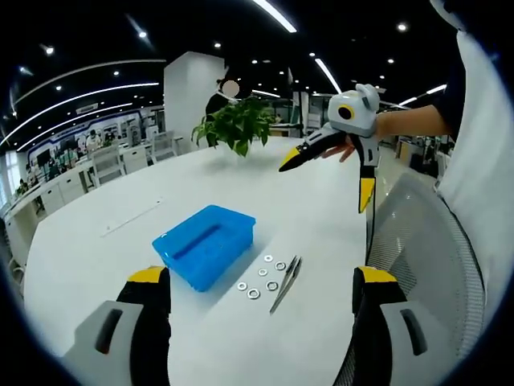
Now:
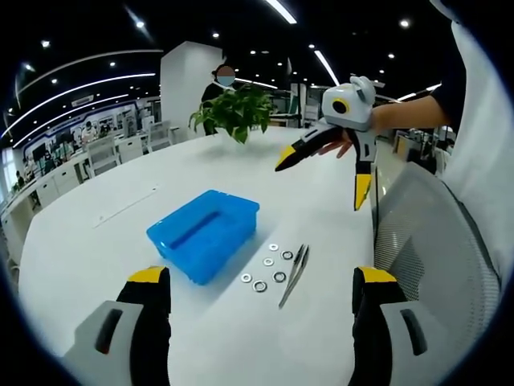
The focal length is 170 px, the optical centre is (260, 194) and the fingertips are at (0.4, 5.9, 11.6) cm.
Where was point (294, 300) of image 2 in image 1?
[285, 307]
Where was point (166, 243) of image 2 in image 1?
[170, 253]
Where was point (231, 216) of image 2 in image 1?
[230, 230]
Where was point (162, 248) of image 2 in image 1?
[166, 258]
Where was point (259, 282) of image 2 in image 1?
[253, 290]
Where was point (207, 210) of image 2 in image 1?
[208, 223]
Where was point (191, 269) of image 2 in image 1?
[193, 278]
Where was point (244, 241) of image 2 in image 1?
[241, 253]
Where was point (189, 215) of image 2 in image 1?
[192, 229]
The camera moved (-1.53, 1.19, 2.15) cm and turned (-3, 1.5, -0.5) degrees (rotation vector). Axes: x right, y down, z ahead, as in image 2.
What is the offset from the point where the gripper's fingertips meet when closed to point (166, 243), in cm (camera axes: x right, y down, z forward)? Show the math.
Same point in image 1: (170, 253)
Lens distortion: too large to triangulate
Depth by eye: about 25.6 cm
Right of the camera: about -16.4 cm
Down from the camera: about 8.6 cm
Offset = (right, down, depth) - fingertips = (-16.4, 8.6, 25.6) - (0.4, 5.9, 11.6) = (-16.8, 2.7, 14.0) cm
Between the fingers? no
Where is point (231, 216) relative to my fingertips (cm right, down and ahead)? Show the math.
Same point in image 1: (230, 230)
Lens distortion: small
With the camera's turn undone = (230, 230) rotated by (3, -1.5, 0.5) degrees = (225, 221)
Parallax in x = 225 - 231 = -6 px, too small to triangulate
Depth by eye: about 33.9 cm
Right of the camera: about -5.8 cm
Down from the camera: about 4.6 cm
Offset = (right, down, depth) - fingertips = (-5.8, 4.6, 33.9) - (0.4, 5.9, 11.6) = (-6.2, -1.3, 22.3) cm
Between the fingers? no
